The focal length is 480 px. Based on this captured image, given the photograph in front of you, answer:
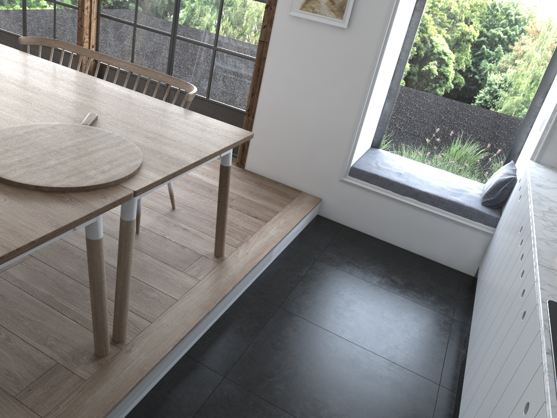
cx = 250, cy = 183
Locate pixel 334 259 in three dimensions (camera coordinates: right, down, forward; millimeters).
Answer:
(559, 508, 3187)

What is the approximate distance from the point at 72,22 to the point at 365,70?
2.82 meters

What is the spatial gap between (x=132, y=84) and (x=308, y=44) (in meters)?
1.79

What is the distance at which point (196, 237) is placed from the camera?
2.87 m

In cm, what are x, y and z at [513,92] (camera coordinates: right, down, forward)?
(185, -64, 339)

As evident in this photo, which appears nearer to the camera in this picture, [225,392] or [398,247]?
[225,392]

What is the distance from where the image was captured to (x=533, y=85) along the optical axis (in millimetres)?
3324

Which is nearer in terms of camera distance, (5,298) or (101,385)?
(101,385)

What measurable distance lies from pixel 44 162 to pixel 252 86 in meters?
2.17

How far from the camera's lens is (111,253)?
258 cm

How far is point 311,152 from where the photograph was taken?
3591 millimetres

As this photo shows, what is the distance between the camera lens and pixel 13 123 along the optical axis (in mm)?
2019

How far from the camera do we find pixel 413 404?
221 cm

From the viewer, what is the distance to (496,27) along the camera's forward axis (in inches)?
131

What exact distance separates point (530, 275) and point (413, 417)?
0.85m

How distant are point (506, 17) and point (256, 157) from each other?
2005 millimetres

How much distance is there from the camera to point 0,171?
1.60 meters

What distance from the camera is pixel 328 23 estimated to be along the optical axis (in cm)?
322

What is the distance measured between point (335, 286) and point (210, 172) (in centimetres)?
136

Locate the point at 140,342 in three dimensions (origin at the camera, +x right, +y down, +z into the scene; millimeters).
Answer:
(-472, 682, 2058)

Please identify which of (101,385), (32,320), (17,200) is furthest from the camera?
(32,320)

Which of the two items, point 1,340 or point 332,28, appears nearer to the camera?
point 1,340

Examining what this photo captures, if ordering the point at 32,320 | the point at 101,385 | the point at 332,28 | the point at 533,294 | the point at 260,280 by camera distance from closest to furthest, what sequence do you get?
the point at 533,294 → the point at 101,385 → the point at 32,320 → the point at 260,280 → the point at 332,28
